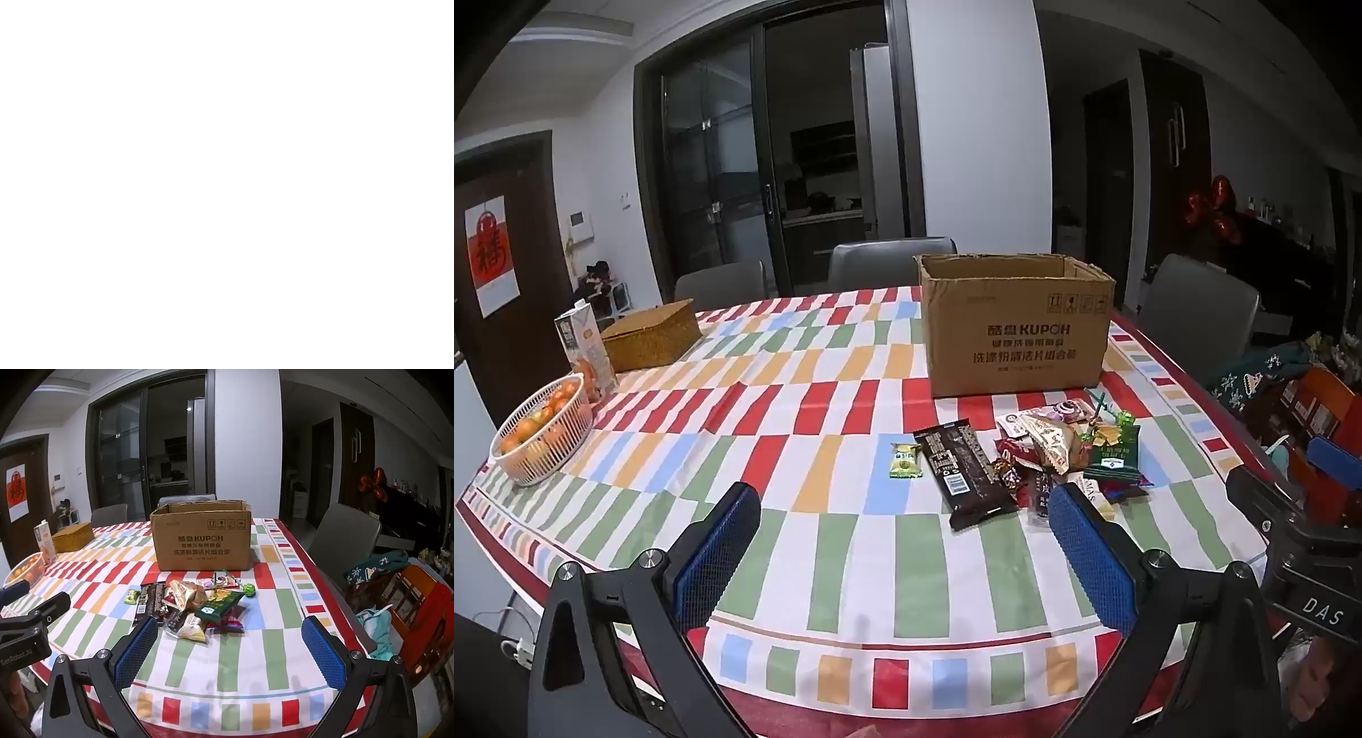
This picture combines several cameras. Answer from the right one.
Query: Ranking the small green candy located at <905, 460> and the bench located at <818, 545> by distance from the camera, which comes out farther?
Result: The small green candy.
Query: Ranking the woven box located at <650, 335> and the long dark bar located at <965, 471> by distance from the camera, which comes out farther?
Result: The woven box.
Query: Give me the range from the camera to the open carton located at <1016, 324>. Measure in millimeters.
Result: 375 mm.
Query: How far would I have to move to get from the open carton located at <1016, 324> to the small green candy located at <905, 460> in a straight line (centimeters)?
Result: 19.4 cm.
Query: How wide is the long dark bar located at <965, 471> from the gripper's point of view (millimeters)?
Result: 53 mm.
